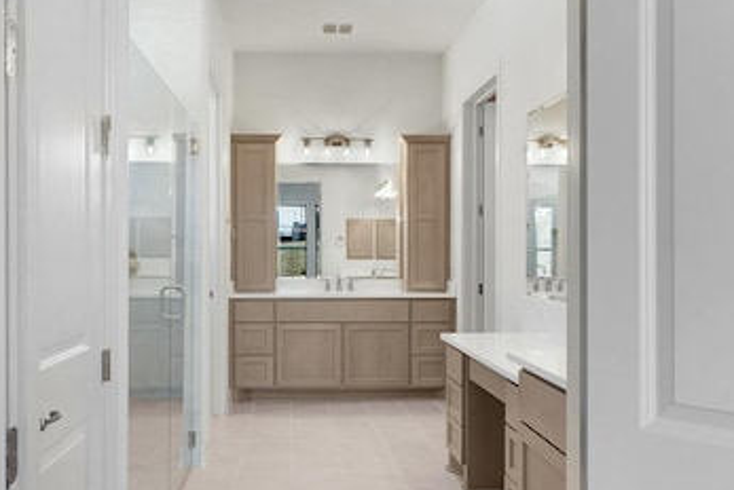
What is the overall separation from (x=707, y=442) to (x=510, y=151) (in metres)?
3.31

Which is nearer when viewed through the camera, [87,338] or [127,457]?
[87,338]

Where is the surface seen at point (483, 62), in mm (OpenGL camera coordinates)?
(777, 1246, -4732)

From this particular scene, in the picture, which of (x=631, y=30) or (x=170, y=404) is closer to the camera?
(x=631, y=30)

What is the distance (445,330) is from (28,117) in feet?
15.2

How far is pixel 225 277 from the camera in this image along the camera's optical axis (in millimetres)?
5063

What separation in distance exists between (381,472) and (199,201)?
1.81m

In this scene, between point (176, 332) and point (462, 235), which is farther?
point (462, 235)

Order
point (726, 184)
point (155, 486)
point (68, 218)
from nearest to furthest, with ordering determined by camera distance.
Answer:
point (726, 184) → point (68, 218) → point (155, 486)

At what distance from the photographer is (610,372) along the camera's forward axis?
3.39 ft

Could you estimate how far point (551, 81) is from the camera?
11.3 ft

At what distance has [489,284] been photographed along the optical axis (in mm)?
5175

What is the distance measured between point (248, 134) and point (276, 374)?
2.01 meters

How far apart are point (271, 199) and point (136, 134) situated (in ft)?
10.4

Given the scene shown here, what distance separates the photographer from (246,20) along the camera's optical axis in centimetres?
497

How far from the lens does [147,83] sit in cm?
261

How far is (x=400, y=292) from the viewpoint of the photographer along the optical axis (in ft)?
19.4

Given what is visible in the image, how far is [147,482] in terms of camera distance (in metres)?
2.57

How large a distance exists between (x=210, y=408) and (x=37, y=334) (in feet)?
11.3

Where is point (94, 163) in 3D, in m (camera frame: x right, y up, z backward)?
(-0.66, 0.20, -1.59)

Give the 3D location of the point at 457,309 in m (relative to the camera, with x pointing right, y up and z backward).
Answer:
(0.69, -0.50, -5.43)

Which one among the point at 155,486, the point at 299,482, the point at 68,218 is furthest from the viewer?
the point at 299,482

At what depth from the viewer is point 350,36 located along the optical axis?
5437 millimetres
